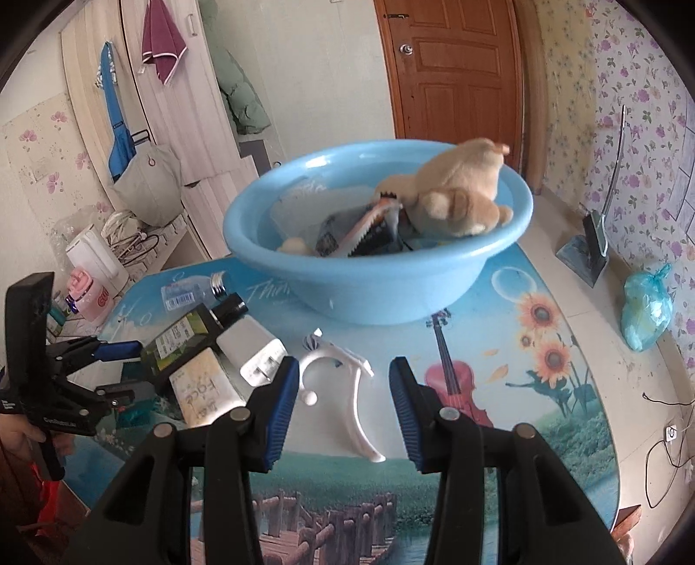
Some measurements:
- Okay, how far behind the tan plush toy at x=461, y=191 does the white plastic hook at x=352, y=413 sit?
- 0.050 meters
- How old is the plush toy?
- I can't tell its age from the photo.
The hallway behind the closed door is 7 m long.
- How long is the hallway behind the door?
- 7 m
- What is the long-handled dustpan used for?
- Collecting swept-up dirt
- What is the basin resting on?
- A table printed with a scenic picture
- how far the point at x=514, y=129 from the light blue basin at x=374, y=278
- 1.865 meters
